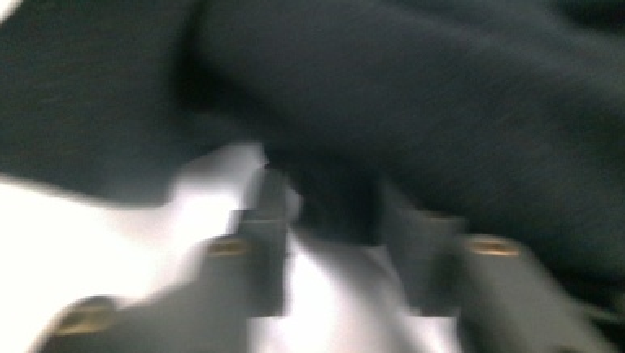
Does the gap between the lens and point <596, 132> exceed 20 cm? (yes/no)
No
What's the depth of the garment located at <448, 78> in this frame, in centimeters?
8.3 cm
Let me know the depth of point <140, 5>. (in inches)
3.6 in
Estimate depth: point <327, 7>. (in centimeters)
8.7 cm
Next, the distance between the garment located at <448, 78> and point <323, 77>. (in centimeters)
3.0 cm
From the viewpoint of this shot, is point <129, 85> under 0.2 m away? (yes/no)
Yes
